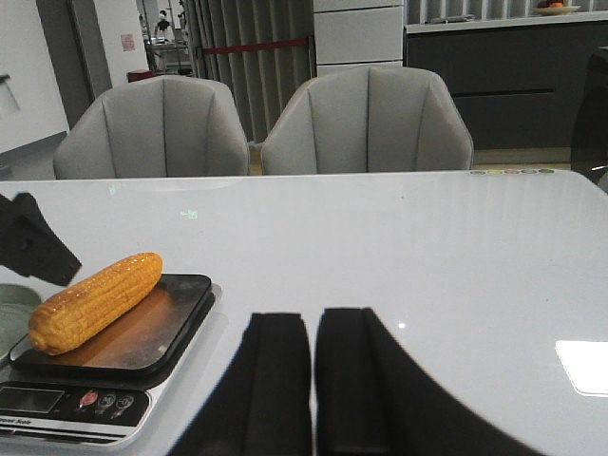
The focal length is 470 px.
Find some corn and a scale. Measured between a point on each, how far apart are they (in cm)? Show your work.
Corn: at (94, 300), depth ≈ 39.2 cm
Scale: at (151, 333), depth ≈ 39.4 cm
Gap in the image plane ≈ 5.4 cm
Depth gap = 39.4 - 39.2 = 0.2 cm
Straight-line distance = √(gap in the image plane² + depth gap²) = √(5.4² + 0.2²) = 5.4 cm
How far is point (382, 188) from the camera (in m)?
0.806
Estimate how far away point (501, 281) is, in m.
0.504
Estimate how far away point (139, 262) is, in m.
0.440
